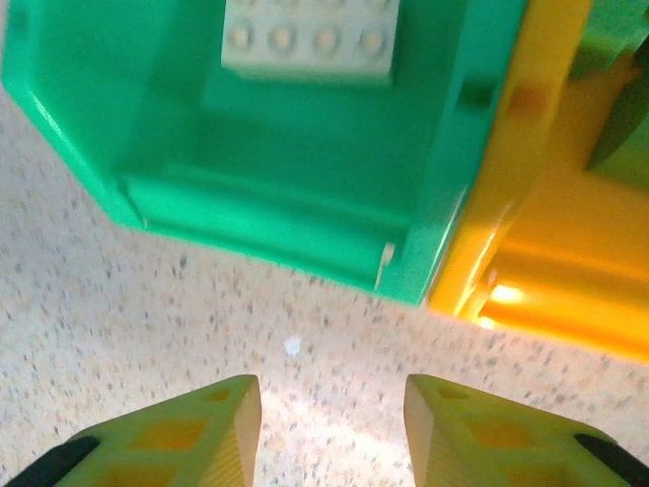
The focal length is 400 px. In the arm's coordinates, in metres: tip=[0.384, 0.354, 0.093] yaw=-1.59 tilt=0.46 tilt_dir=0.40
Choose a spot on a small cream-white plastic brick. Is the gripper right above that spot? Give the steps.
Small cream-white plastic brick: at (339, 41)
Going straight down, the gripper lands at: (366, 321)
Gap right in the picture ≈ -0.006 m
Gap up in the picture ≈ 0.104 m
Picture right, in the arm's axes = (cos(yaw), sin(yaw)) = (cos(-1.59), sin(-1.59)) = (-0.019, -1.000)
Picture up, in the arm's axes = (-sin(yaw), cos(yaw)) = (1.000, -0.019)
Move = gap right × picture right + gap up × picture up = -0.006 × (-0.019, -1.000) + 0.104 × (1.000, -0.019) = (0.104, 0.004) m
Target = tip + move = (0.384, 0.354) + (0.104, 0.004) = (0.488, 0.358) m
Length of the move = √(0.104² + 0.004²) = 0.104 m
Lined up (within 0.02 m)? 0.104 ≥ 0.02, so no
